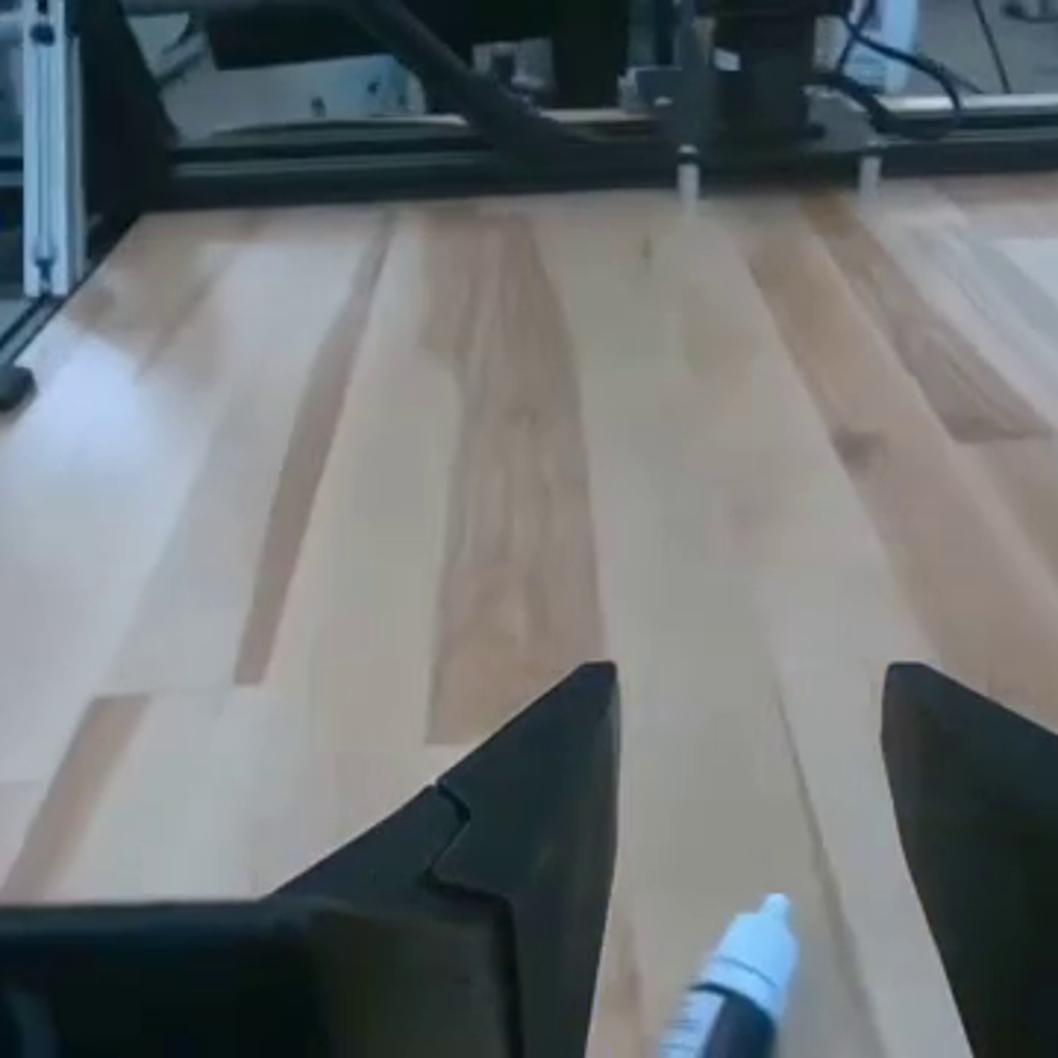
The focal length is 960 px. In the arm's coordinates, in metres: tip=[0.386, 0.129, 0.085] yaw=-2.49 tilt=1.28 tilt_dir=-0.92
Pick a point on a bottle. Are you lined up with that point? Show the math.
Bottle: pixel (747, 1015)
Where the gripper would land if lowered vertically: (711, 1040)
Error right in the picture ≈ 0.006 m
Error up in the picture ≈ 0.005 m
Picture right, in the arm's axes = (cos(yaw), sin(yaw)) = (cos(-2.49), sin(-2.49)) = (-0.795, -0.606)
Picture up, in the arm's axes = (-sin(yaw), cos(yaw)) = (0.606, -0.795)
Move = error right · picture right + error up · picture up = 0.006 · (-0.795, -0.606) + 0.005 · (0.606, -0.795) = (-0.002, -0.008) m
Goal = tip + move = (0.386, 0.129) + (-0.002, -0.008) = (0.384, 0.121) m
Distance to move = √((-0.002)² + (-0.008)²) = 0.008 m
Lined up (within 0.02 m)? 0.008 < 0.02, so yes
